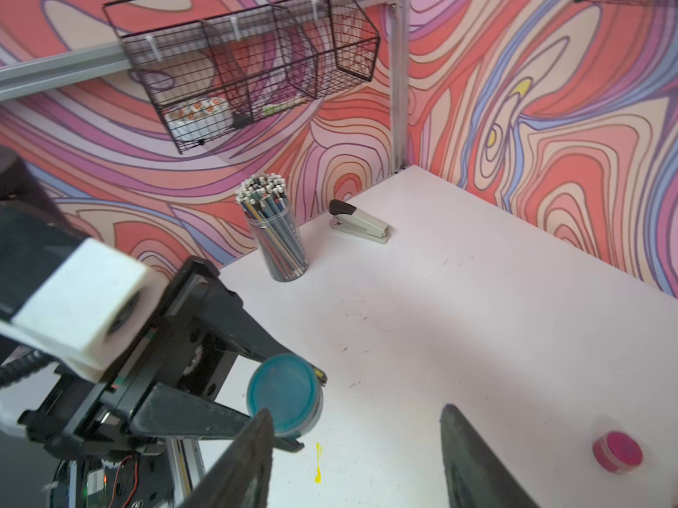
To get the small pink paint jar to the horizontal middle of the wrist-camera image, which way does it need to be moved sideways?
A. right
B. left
B
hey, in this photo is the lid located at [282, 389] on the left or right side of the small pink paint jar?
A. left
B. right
A
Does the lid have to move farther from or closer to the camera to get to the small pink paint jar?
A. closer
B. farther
B
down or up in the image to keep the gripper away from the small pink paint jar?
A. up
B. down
A
